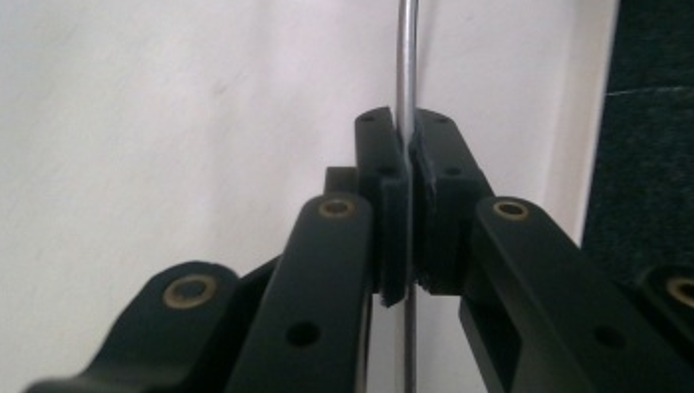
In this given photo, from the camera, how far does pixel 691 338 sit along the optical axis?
0.176 ft

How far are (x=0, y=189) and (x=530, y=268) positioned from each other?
5.95 inches

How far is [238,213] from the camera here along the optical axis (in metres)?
0.144

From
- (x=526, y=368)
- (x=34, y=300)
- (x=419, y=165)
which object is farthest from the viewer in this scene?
(x=34, y=300)

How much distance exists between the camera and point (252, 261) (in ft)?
0.469

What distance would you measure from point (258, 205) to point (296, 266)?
0.268ft

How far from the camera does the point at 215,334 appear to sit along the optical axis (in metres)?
0.058

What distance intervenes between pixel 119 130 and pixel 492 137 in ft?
0.423

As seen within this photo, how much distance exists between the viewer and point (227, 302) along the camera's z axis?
0.063m

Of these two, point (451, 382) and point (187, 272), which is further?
point (451, 382)

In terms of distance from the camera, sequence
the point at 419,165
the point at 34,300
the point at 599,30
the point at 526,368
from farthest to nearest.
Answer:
the point at 599,30 → the point at 34,300 → the point at 419,165 → the point at 526,368

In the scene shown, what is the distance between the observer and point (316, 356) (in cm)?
5.2

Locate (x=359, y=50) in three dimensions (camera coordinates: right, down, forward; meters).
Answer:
(0.005, -0.053, 0.156)

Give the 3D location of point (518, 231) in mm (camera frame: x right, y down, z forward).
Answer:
(30, 6, 73)

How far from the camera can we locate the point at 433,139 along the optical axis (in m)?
0.097

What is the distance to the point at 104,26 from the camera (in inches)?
5.69

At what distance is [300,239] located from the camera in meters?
0.073

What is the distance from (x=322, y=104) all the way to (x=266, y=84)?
0.066 feet

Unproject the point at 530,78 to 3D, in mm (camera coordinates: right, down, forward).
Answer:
(72, -46, 164)

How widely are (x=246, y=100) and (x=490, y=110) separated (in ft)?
0.293

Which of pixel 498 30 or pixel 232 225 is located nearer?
pixel 232 225

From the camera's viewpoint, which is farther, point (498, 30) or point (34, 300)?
point (498, 30)
